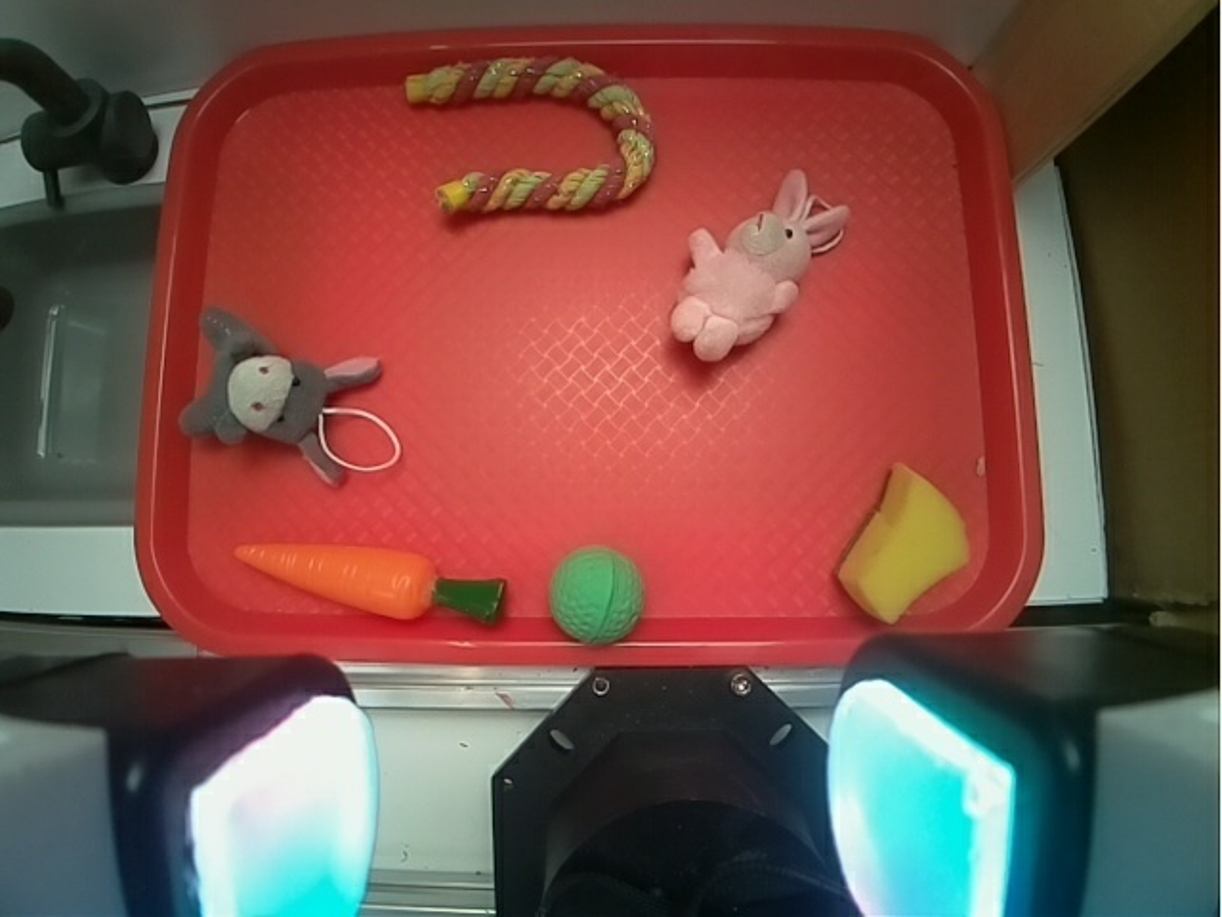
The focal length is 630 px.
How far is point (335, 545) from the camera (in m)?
0.28
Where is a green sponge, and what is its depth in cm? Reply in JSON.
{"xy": [905, 547], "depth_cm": 24.9}
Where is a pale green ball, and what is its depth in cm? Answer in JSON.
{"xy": [596, 593], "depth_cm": 24.4}
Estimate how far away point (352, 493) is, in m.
0.29
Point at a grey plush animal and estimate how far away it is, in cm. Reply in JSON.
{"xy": [266, 398], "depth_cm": 26.8}
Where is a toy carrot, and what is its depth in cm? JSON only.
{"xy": [354, 577], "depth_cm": 27.1}
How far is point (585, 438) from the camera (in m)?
0.29
